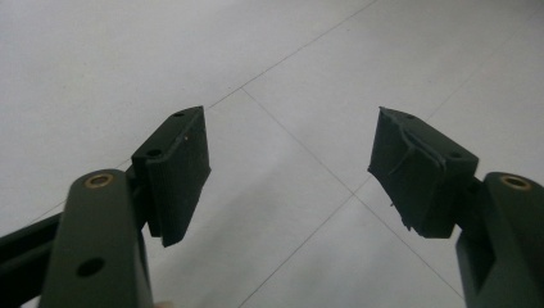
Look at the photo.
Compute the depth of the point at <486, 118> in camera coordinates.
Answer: Its depth is about 6.8in.
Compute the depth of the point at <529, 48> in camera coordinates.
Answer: Its depth is about 8.0in.
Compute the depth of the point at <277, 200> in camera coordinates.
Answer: Its depth is about 5.6in.
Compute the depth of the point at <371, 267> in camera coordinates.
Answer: Its depth is about 5.1in.
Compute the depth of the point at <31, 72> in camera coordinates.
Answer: Its depth is about 6.7in.
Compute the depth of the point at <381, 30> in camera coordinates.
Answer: Its depth is about 8.0in.
